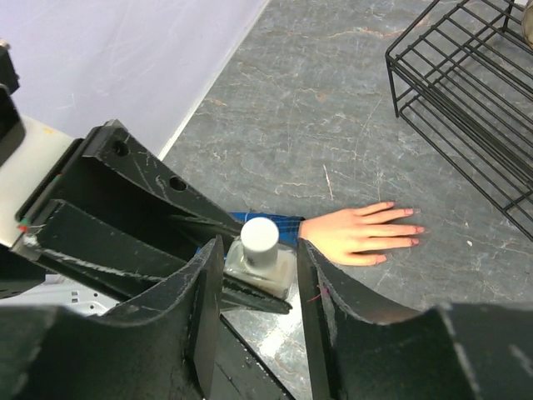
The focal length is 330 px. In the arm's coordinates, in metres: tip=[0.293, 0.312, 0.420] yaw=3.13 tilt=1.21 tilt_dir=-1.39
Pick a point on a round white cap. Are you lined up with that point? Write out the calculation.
Round white cap: at (260, 233)
Spot straight below the gripper: (260, 246)
Gap right in the image: about 0.007 m
Gap up in the image: about 0.002 m
Image right, in the arm's axes = (cos(yaw), sin(yaw)) = (cos(3.13), sin(3.13)) = (-1.000, 0.012)
Image up, in the arm's axes = (-sin(yaw), cos(yaw)) = (-0.012, -1.000)
Move = gap right * image right + gap up * image up = 0.007 * (-1.000, 0.012) + 0.002 * (-0.012, -1.000) = (-0.007, -0.002) m
Target = tip + move = (0.293, 0.312) + (-0.007, -0.002) = (0.286, 0.310) m
Distance to move = sqrt((-0.007)^2 + (-0.002)^2) = 0.007 m
Lined up (within 0.02 m)? 0.007 < 0.02, so yes
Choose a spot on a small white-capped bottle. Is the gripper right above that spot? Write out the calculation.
Small white-capped bottle: at (258, 260)
Spot straight below the gripper: (260, 246)
Gap right in the image: about 0.001 m
Gap up in the image: about -0.007 m
Image right, in the arm's axes = (cos(yaw), sin(yaw)) = (cos(3.13), sin(3.13)) = (-1.000, 0.012)
Image up, in the arm's axes = (-sin(yaw), cos(yaw)) = (-0.012, -1.000)
Move = gap right * image right + gap up * image up = 0.001 * (-1.000, 0.012) + (-0.007) * (-0.012, -1.000) = (-0.001, 0.007) m
Target = tip + move = (0.293, 0.312) + (-0.001, 0.007) = (0.292, 0.319) m
Distance to move = sqrt((-0.001)^2 + 0.007^2) = 0.007 m
Lined up (within 0.02 m)? 0.007 < 0.02, so yes
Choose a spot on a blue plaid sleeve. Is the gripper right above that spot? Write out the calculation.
Blue plaid sleeve: at (287, 224)
Spot straight below the gripper: (260, 246)
Gap right in the image: about -0.131 m, after correcting for the viewing angle (in raw pixels, the point is right of the landing spot)
Gap up in the image: about 0.097 m
Image right, in the arm's axes = (cos(yaw), sin(yaw)) = (cos(3.13), sin(3.13)) = (-1.000, 0.012)
Image up, in the arm's axes = (-sin(yaw), cos(yaw)) = (-0.012, -1.000)
Move = gap right * image right + gap up * image up = -0.131 * (-1.000, 0.012) + 0.097 * (-0.012, -1.000) = (0.130, -0.099) m
Target = tip + move = (0.293, 0.312) + (0.130, -0.099) = (0.423, 0.213) m
Distance to move = sqrt(0.130^2 + (-0.099)^2) = 0.163 m
Lined up (within 0.02 m)? 0.163 >= 0.02, so no
